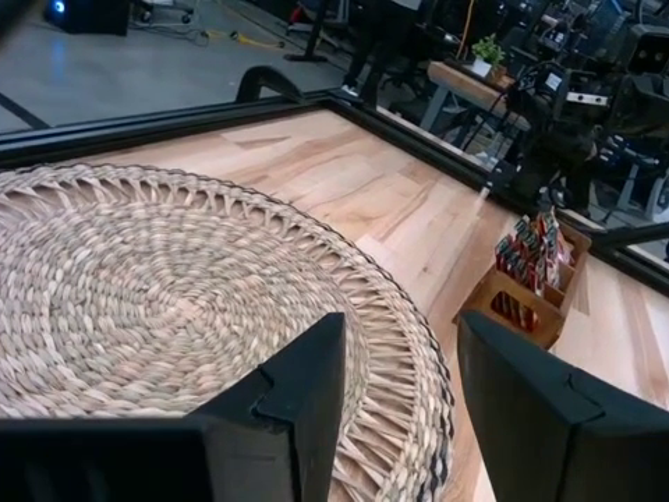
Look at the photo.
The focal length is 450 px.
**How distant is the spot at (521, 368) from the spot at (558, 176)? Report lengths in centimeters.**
68.1 cm

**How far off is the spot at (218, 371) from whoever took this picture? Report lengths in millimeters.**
251 mm

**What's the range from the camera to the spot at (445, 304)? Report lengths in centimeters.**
39.9 cm

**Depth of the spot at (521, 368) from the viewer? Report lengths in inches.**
2.8 in

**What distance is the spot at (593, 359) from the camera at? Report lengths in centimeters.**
41.5 cm

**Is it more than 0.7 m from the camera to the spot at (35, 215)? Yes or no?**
No

